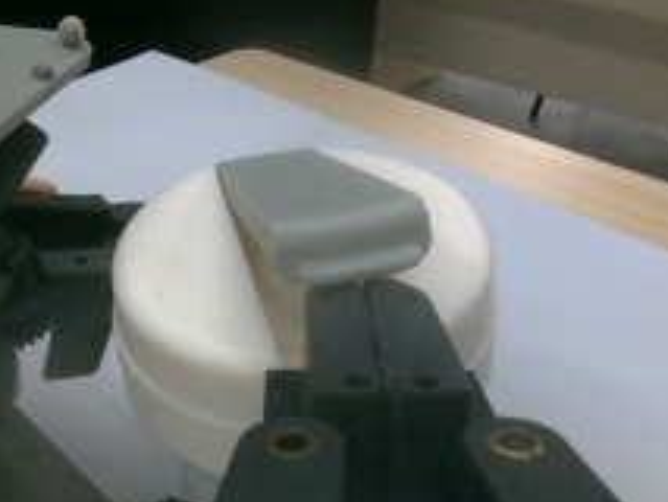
[INFO] est. distance the surface at (x=202, y=48) to the white lid at (x=192, y=287): 94.9 cm
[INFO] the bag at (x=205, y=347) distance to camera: Bag not found
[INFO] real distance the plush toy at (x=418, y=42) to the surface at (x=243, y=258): Plush toy not found
